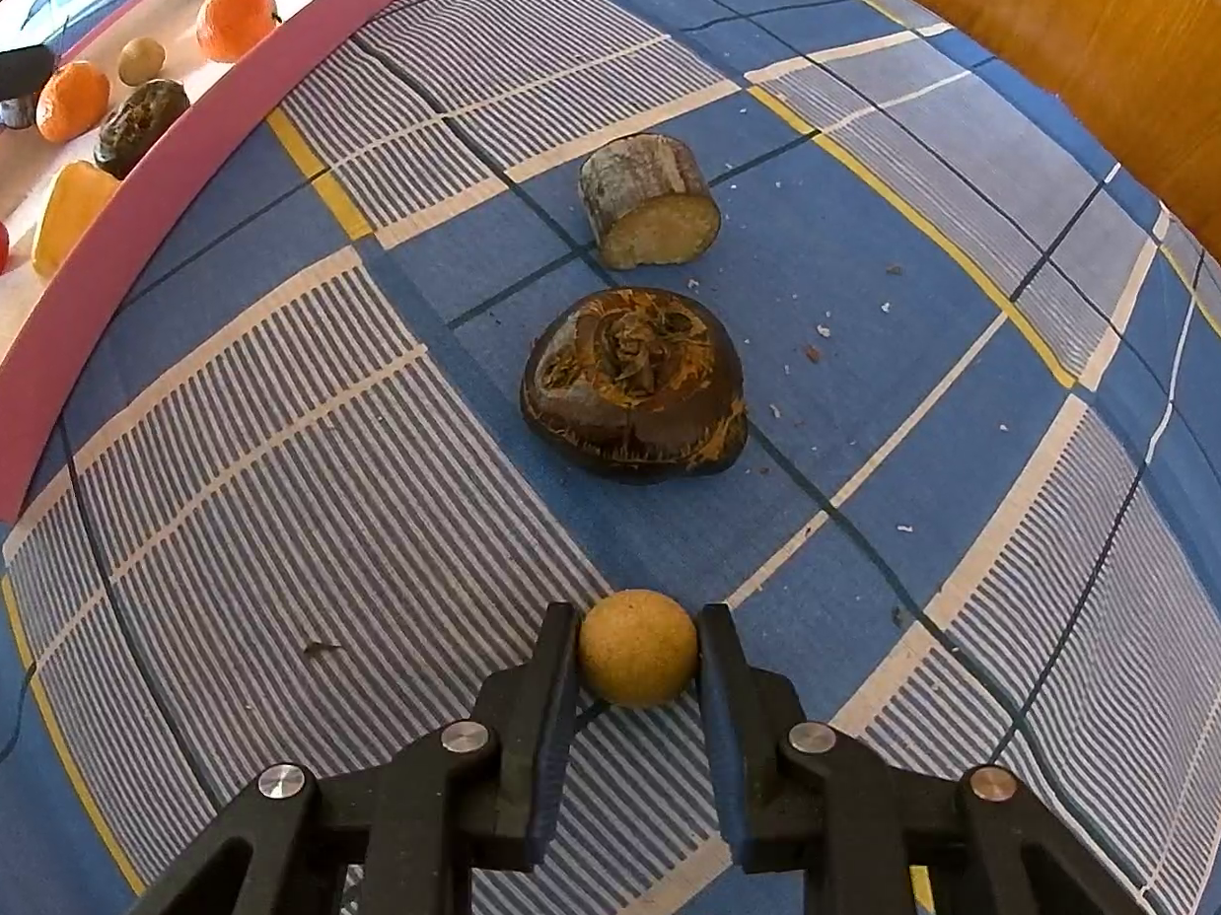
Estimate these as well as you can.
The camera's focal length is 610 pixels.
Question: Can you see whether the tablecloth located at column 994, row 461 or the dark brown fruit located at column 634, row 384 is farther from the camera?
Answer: The tablecloth.

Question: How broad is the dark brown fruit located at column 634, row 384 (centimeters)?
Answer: 4.8cm.

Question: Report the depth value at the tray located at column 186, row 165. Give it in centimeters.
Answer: 13.9cm.

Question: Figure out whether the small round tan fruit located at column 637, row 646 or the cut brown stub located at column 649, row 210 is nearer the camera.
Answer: The small round tan fruit.

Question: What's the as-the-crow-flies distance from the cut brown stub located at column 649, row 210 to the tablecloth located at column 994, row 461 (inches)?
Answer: 4.7in.

